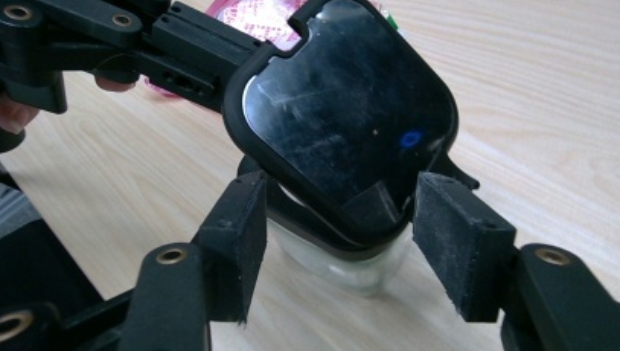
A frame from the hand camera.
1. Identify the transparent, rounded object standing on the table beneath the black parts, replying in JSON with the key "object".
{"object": "clear jar or container"}
2. What's the camera's distance to the spot at pixel column 259, row 83? Use m. Roughly is fine.
~0.11 m
3. Estimate the distance between the camera and the spot @ column 349, row 113. Use m. Roughly is fine.
~0.12 m
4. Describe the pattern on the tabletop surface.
The tabletop has a pale, light-brown wood-grain pattern.
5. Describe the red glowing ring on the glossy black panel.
The ring on the glossy black panel is blue, not red.
6. Estimate the distance that separates the spot at pixel column 549, row 237 and the spot @ column 349, row 113. Use m. Roughly is fine.
~0.15 m
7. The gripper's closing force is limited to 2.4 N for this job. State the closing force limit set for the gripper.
2.4 N
